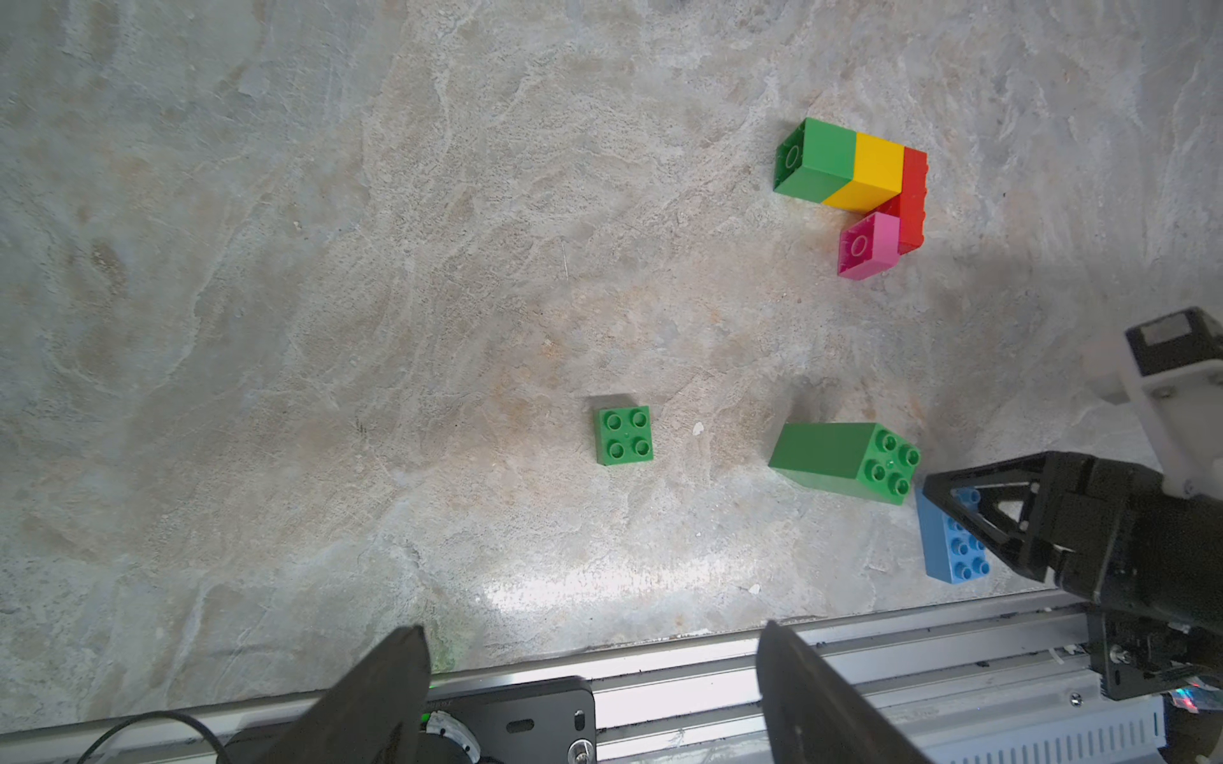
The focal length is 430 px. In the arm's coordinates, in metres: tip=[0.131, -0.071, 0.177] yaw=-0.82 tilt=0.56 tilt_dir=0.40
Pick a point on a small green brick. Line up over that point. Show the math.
Small green brick: at (622, 425)
Spot straight below the gripper: (535, 506)
Gap right in the picture ≈ 0.049 m
Gap up in the picture ≈ 0.046 m
Picture right, in the arm's axes = (cos(yaw), sin(yaw)) = (cos(-0.82), sin(-0.82)) = (0.682, -0.731)
Picture up, in the arm's axes = (-sin(yaw), cos(yaw)) = (0.731, 0.682)
Move = gap right × picture right + gap up × picture up = 0.049 × (0.682, -0.731) + 0.046 × (0.731, 0.682) = (0.067, -0.004) m
Goal = tip + move = (0.131, -0.071) + (0.067, -0.004) = (0.198, -0.075) m
Distance to move = √(0.067² + (-0.004)²) = 0.067 m
Already lined up (within 0.02 m)? 0.067 ≥ 0.02, so no
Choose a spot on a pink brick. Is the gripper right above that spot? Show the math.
Pink brick: at (872, 237)
Spot straight below the gripper: (535, 506)
Gap right in the picture ≈ 0.226 m
Gap up in the picture ≈ 0.164 m
Picture right, in the arm's axes = (cos(yaw), sin(yaw)) = (cos(-0.82), sin(-0.82)) = (0.682, -0.731)
Picture up, in the arm's axes = (-sin(yaw), cos(yaw)) = (0.731, 0.682)
Move = gap right × picture right + gap up × picture up = 0.226 × (0.682, -0.731) + 0.164 × (0.731, 0.682) = (0.274, -0.053) m
Goal = tip + move = (0.131, -0.071) + (0.274, -0.053) = (0.405, -0.124) m
Distance to move = √(0.274² + (-0.053)²) = 0.279 m
Lined up (within 0.02 m)? 0.279 ≥ 0.02, so no
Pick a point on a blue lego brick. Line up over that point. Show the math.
Blue lego brick: at (957, 563)
Spot straight below the gripper: (535, 506)
Gap right in the picture ≈ 0.288 m
Gap up in the picture ≈ -0.045 m
Picture right, in the arm's axes = (cos(yaw), sin(yaw)) = (cos(-0.82), sin(-0.82)) = (0.682, -0.731)
Picture up, in the arm's axes = (-sin(yaw), cos(yaw)) = (0.731, 0.682)
Move = gap right × picture right + gap up × picture up = 0.288 × (0.682, -0.731) + (-0.045) × (0.731, 0.682) = (0.164, -0.241) m
Goal = tip + move = (0.131, -0.071) + (0.164, -0.241) = (0.295, -0.312) m
Distance to move = √(0.164² + (-0.241)²) = 0.292 m
Already lined up (within 0.02 m)? 0.292 ≥ 0.02, so no
